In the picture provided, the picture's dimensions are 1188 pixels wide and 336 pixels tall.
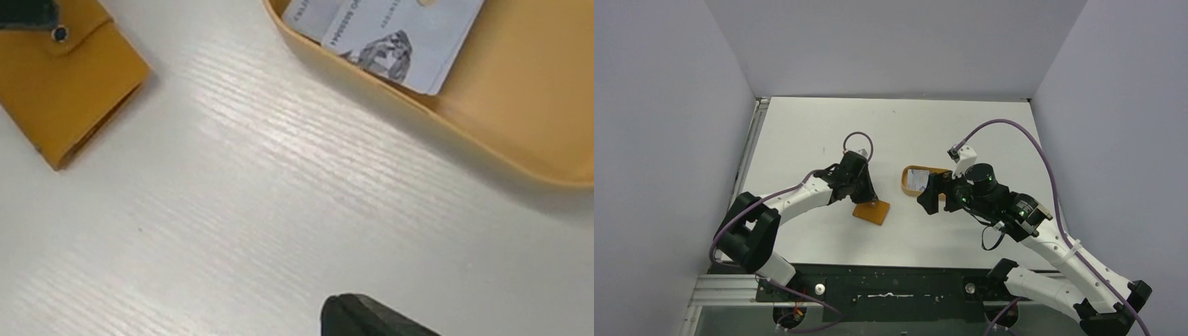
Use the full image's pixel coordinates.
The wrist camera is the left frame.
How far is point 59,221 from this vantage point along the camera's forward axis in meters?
0.380

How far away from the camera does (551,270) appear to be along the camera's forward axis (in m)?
0.348

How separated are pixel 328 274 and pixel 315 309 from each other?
0.062ft

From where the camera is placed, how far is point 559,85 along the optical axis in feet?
1.167

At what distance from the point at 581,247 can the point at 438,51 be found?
0.111m

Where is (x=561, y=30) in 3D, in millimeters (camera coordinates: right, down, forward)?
(117, -62, 359)

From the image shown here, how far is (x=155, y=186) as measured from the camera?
1.234 ft

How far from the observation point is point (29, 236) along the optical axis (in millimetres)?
381

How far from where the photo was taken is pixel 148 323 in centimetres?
36.5

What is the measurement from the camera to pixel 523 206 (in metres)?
0.354

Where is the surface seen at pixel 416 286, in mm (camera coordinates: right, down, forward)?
(55, 58, 353)

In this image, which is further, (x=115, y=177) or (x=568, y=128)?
(x=115, y=177)

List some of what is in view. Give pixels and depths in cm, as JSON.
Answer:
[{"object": "tray", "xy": [588, 47], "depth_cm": 35.7}]

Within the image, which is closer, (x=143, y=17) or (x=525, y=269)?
(x=525, y=269)

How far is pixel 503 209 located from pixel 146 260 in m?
0.178

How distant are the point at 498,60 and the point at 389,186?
0.076 metres

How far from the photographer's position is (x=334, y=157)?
1.205ft
